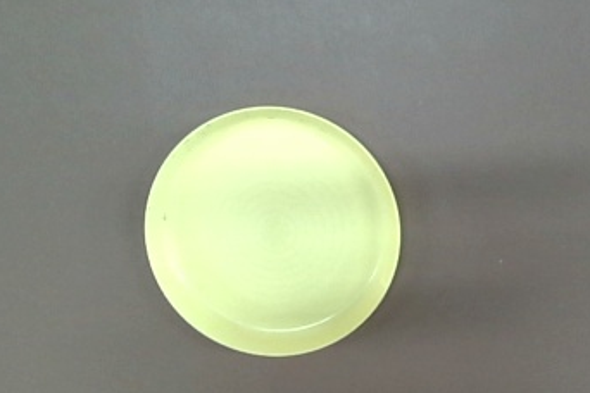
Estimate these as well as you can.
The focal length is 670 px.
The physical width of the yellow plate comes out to 0.186 metres.
